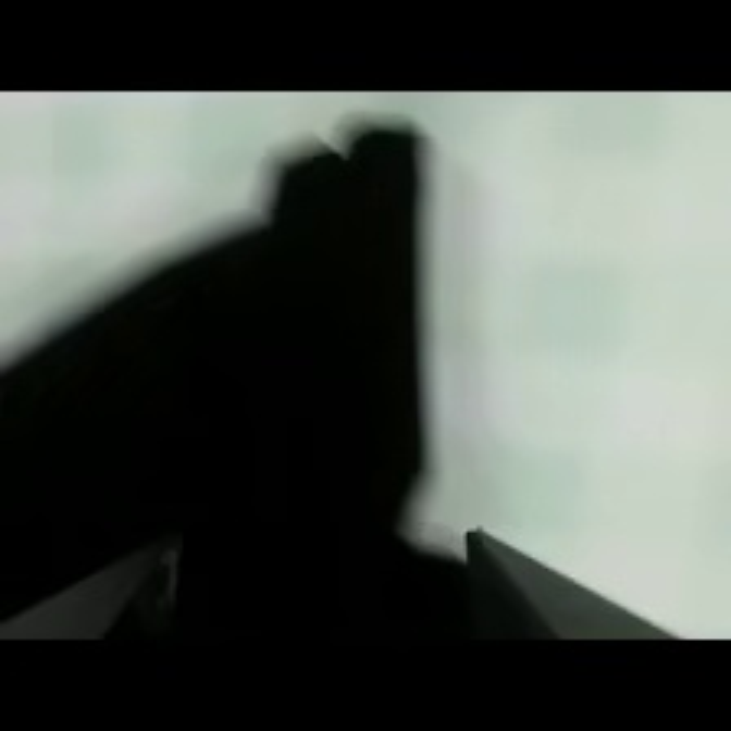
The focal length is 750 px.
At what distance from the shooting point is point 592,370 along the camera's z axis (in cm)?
28.7

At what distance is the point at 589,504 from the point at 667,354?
0.218ft

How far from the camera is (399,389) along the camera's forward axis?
0.31 metres

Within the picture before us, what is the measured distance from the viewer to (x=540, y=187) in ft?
0.92

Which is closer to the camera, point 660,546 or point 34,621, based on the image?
point 34,621

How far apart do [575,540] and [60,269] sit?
0.884 feet

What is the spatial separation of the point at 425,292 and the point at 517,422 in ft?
0.21

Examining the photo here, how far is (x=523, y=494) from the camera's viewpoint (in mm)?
309

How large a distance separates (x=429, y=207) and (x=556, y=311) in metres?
0.07

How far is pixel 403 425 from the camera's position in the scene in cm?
30.8

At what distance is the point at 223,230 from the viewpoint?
1.088 ft

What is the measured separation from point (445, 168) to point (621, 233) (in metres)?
0.07

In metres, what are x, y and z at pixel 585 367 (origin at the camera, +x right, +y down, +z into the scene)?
(0.103, -0.015, 0.288)

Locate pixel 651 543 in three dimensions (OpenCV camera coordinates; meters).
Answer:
(0.131, 0.054, 0.295)

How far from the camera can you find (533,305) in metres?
0.29

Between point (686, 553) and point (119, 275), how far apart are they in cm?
27.4

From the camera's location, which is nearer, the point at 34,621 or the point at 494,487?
the point at 34,621

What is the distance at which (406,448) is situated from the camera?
1.014ft

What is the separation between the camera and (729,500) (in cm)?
28.1

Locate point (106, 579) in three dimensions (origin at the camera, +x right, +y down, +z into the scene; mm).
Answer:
(-45, 37, 159)
